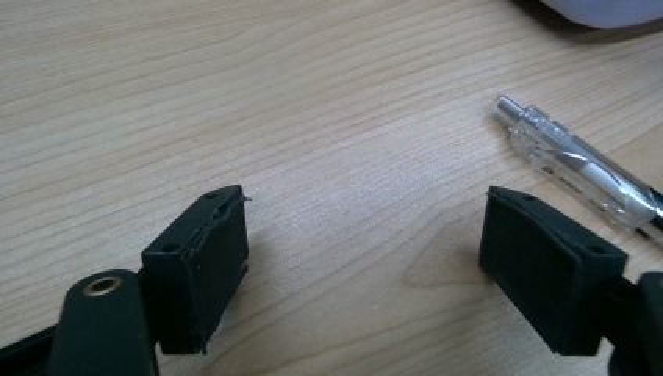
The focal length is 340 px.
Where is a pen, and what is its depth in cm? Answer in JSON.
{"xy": [559, 152], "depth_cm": 11.4}
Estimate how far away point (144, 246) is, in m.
0.106
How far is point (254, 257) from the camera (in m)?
0.105
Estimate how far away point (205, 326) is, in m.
0.069
